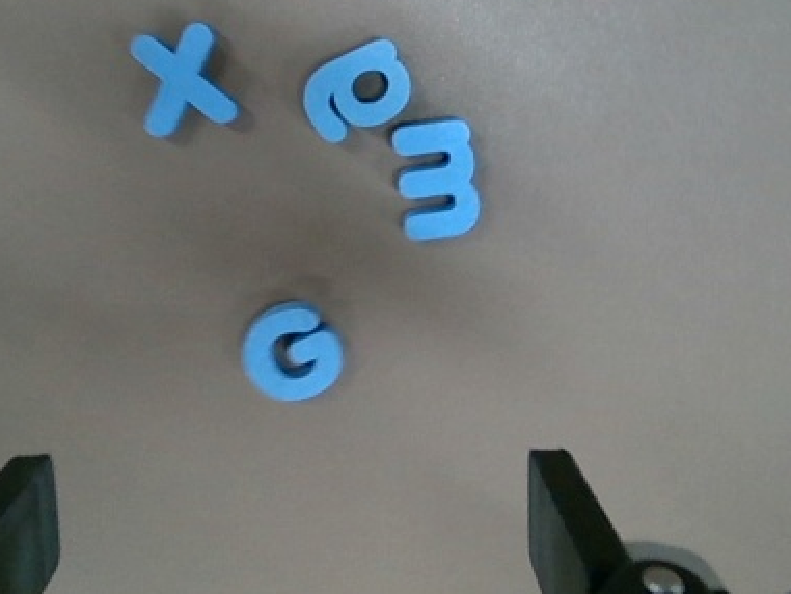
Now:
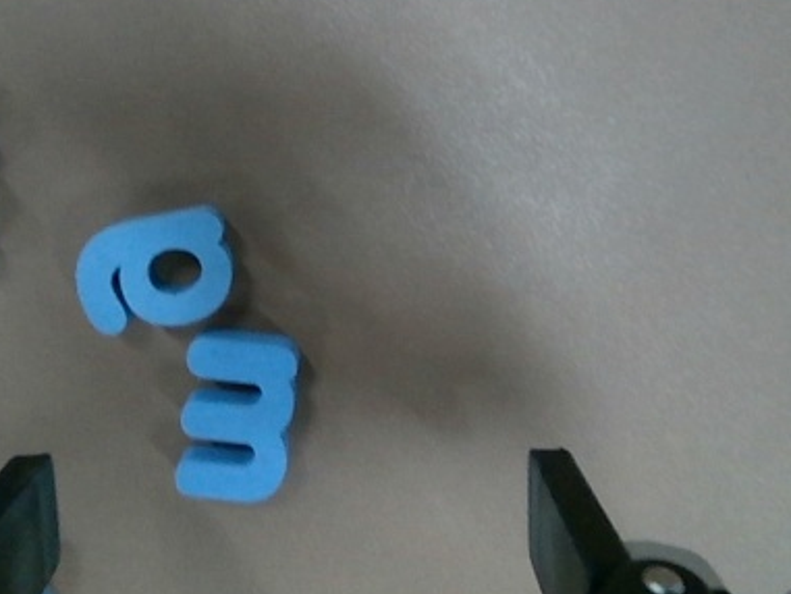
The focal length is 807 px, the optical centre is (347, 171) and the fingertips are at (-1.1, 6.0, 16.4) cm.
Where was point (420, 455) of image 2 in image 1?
[564, 195]
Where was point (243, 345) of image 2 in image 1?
[429, 126]
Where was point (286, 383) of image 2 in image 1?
[465, 144]
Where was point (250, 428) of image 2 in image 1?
[448, 183]
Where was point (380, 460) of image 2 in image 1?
[541, 193]
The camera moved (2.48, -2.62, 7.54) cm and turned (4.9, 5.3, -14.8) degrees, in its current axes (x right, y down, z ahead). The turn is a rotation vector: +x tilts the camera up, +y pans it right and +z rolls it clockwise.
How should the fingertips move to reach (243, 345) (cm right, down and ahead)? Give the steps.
Match in image 1: (429, 126)
Lens distortion: small
Corrected for the turn = (429, 126) rotated by (-4.9, -5.3, 14.8) degrees = (355, 207)
Parallax in y = 207 − 345 = -138 px
Pixels from centre = 207 − 171 = 36 px
Depth = (focal length × move down − pixels from centre × move ahead) ÷ parallax = (807 × (-2.62) − 36 × 7.54) ÷ (-138) = (-2114.34 − 271.44) ÷ (-138) = -2385.78 ÷ (-138) = 17.3 cm
Right of the camera = (x − centre x) × depth ÷ focal length = (243 − 347) × 17.3 ÷ 807 = -2.2 cm
Down from the camera = (y − centre y) × depth ÷ focal length = (345 − 171) × 17.3 ÷ 807 = 3.7 cm
From the fingertips = (right, down, depth) − fingertips = (-2.2, 3.7, 17.3) − (-1.1, 6.0, 16.4) = (-1.1, -2.3, 0.9) cm
Between the fingers? no
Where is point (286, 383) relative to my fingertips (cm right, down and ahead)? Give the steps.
Match in image 1: (465, 144)
Lens distortion: small
Corrected for the turn = (465, 144) rotated by (-4.9, -5.3, 14.8) degrees = (385, 234)
Parallax in y = 234 − 383 = -149 px
Pixels from centre = 234 − 171 = 63 px
Depth = (focal length × move down − pixels from centre × move ahead) ÷ parallax = (807 × (-2.62) − 63 × 7.54) ÷ (-149) = (-2114.34 − 475.02) ÷ (-149) = -2589.36 ÷ (-149) = 17.4 cm
Right of the camera = (x − centre x) × depth ÷ focal length = (286 − 347) × 17.4 ÷ 807 = -1.3 cm
Down from the camera = (y − centre y) × depth ÷ focal length = (383 − 171) × 17.4 ÷ 807 = 4.6 cm
From the fingertips = (right, down, depth) − fingertips = (-1.3, 4.6, 17.4) − (-1.1, 6.0, 16.4) = (-0.2, -1.4, 1.0) cm
Between the fingers? maybe
